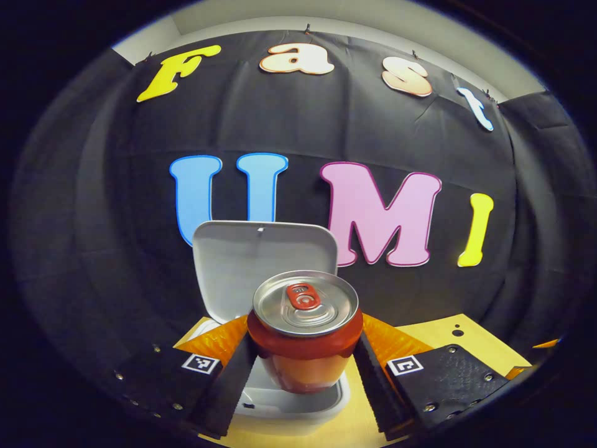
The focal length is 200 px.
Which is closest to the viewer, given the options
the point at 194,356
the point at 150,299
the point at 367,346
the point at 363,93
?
the point at 194,356

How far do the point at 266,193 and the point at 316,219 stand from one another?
14.8 centimetres

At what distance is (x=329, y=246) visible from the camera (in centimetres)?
24.6

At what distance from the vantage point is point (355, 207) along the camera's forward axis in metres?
0.496

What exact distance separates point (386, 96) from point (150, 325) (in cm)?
131.5

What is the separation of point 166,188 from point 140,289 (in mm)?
456

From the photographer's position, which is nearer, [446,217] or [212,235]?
[212,235]

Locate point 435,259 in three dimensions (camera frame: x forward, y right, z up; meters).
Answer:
(0.517, 0.437, -0.125)

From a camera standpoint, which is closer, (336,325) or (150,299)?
(336,325)

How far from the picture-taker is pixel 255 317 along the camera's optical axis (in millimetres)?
104

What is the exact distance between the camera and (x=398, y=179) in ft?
1.587

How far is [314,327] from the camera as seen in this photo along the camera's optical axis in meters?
0.087

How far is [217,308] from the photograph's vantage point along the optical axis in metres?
0.257

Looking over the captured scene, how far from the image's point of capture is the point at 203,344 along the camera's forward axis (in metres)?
0.086

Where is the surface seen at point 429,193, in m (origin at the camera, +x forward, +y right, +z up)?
(0.483, 0.379, 0.103)

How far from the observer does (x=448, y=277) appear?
0.530 metres

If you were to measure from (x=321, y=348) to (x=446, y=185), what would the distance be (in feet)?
2.067

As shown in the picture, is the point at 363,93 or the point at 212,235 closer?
the point at 212,235

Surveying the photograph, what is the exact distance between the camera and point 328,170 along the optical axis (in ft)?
1.584

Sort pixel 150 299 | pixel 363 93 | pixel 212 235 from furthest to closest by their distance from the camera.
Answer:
pixel 150 299
pixel 363 93
pixel 212 235

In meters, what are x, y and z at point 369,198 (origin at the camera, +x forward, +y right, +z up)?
(0.492, 0.183, 0.076)

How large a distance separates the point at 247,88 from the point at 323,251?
0.569 m

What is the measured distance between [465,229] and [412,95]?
1.782ft
